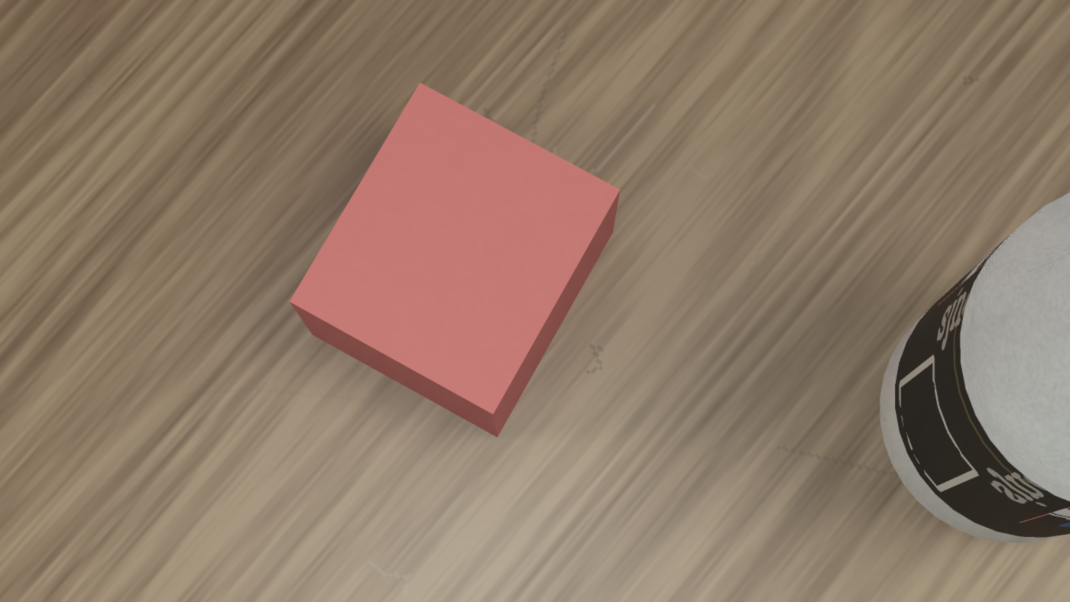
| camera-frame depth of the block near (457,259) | 307 millimeters |
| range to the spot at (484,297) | 305 millimeters |
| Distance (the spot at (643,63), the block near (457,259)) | 65 millimeters |
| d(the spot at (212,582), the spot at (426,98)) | 96 millimeters |
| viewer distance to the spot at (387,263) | 307 millimeters |
